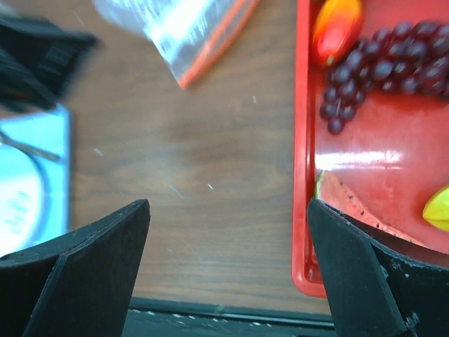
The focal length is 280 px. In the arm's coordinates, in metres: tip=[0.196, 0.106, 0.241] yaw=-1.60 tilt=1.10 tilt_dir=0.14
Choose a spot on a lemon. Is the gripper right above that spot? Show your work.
Lemon: pixel (436, 213)
Going straight down, the gripper lands at: (285, 218)
Error right in the image ≈ 0.159 m
Error up in the image ≈ 0.002 m
Image right, in the arm's axes = (cos(yaw), sin(yaw)) = (cos(-1.60), sin(-1.60)) = (-0.029, -1.000)
Image up, in the arm's axes = (-sin(yaw), cos(yaw)) = (1.000, -0.029)
Move = error right × image right + error up × image up = 0.159 × (-0.029, -1.000) + 0.002 × (1.000, -0.029) = (-0.003, -0.159) m
Target = tip + move = (0.196, 0.106) + (-0.003, -0.159) = (0.193, -0.053) m
Length of the move = √((-0.003)² + (-0.159)²) = 0.159 m
Lined up (within 0.02 m)? 0.159 ≥ 0.02, so no
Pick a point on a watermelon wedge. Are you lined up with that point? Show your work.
Watermelon wedge: pixel (331, 189)
Going straight down, the gripper lands at: (285, 218)
Error right in the image ≈ 0.058 m
Error up in the image ≈ 0.032 m
Image right, in the arm's axes = (cos(yaw), sin(yaw)) = (cos(-1.60), sin(-1.60)) = (-0.029, -1.000)
Image up, in the arm's axes = (-sin(yaw), cos(yaw)) = (1.000, -0.029)
Move = error right × image right + error up × image up = 0.058 × (-0.029, -1.000) + 0.032 × (1.000, -0.029) = (0.030, -0.059) m
Target = tip + move = (0.196, 0.106) + (0.030, -0.059) = (0.226, 0.047) m
Length of the move = √(0.030² + (-0.059)²) = 0.066 m
Lined up (within 0.02 m)? 0.066 ≥ 0.02, so no
